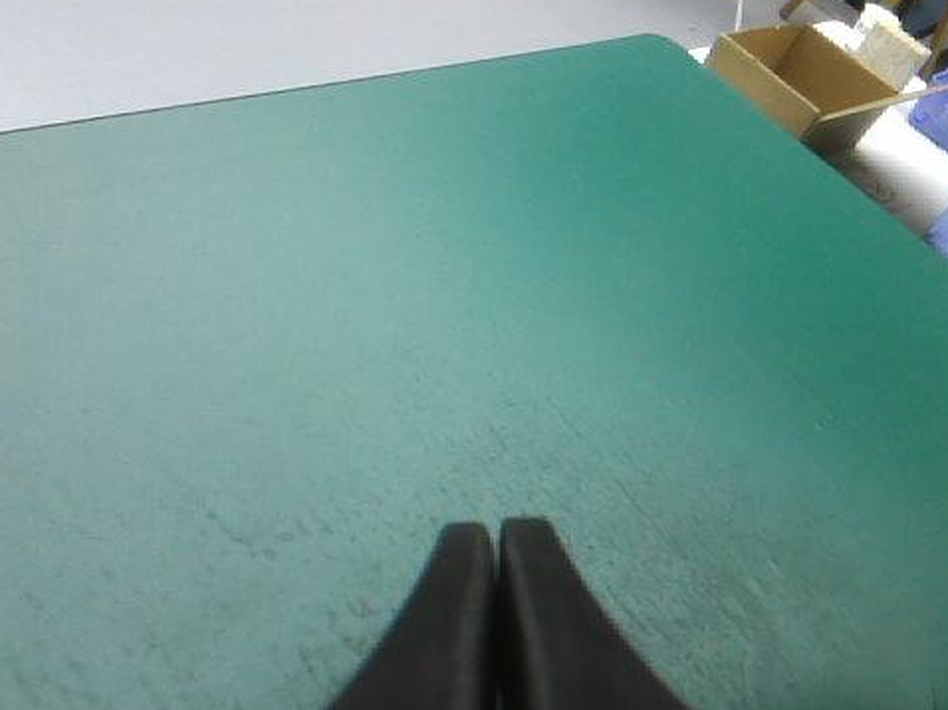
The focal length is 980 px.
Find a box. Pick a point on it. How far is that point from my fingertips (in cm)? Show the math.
Where the fingertips would meet: pixel (501, 593), depth ~ 12.0 cm
Box: pixel (754, 62), depth ~ 134.6 cm
Ahead = object depth - fingertip depth = 134.6 - 12.0 = 122.6 cm
Right of the fingertips ~ 36.1 cm
Down from the fingertips ~ -40.6 cm
Distance = sqrt(ahead**2 + right**2 + down**2) = sqrt(122.6**2 + 36.1**2 + (-40.6)**2) = 134.1 cm
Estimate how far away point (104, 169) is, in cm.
53.9
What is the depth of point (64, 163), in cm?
53.0
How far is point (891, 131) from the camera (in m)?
1.578
